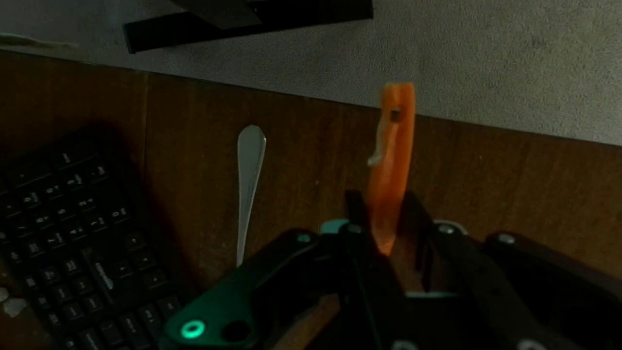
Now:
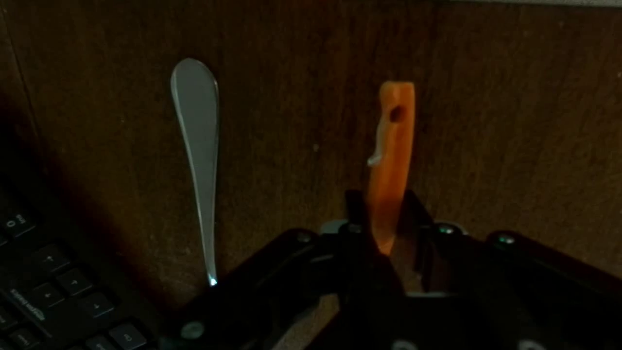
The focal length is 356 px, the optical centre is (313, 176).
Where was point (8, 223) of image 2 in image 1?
[113, 213]
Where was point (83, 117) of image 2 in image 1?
[177, 151]
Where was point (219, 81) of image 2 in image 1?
[267, 138]
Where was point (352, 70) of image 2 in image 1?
[342, 140]
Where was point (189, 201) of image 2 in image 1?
[232, 210]
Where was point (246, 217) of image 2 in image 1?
[267, 224]
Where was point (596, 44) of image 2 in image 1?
[467, 141]
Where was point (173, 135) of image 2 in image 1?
[232, 167]
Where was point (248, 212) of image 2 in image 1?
[269, 220]
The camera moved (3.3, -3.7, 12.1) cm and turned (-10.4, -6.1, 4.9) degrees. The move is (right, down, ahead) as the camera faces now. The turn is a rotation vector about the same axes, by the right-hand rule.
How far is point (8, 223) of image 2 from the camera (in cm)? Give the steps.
In image 1: (113, 213)
Lens distortion: small
With the camera's turn undone = (113, 213) rotated by (10.4, 6.1, -4.9) degrees = (162, 162)
Shift in x = 162 - 8 = 154 px
Pixels from centre = 162 - 313 = -151 px
Depth = (focal length * move right - pixels from centre * move ahead) / shift = (356 * 3.3 - (-151) * 12.1) / 154 = (1174.8 - (-1827.1)) / 154 = 3001.9 / 154 = 19.5 cm
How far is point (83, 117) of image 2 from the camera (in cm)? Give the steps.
In image 1: (177, 151)
Lens distortion: small
With the camera's turn undone = (177, 151) rotated by (10.4, 6.1, -4.9) degrees = (212, 97)
Shift in x = 212 - 83 = 129 px
Pixels from centre = 212 - 313 = -101 px
Depth = (focal length * move right - pixels from centre * move ahead) / shift = (356 * 3.3 - (-101) * 12.1) / 129 = (1174.8 - (-1222.1)) / 129 = 2396.9 / 129 = 18.6 cm
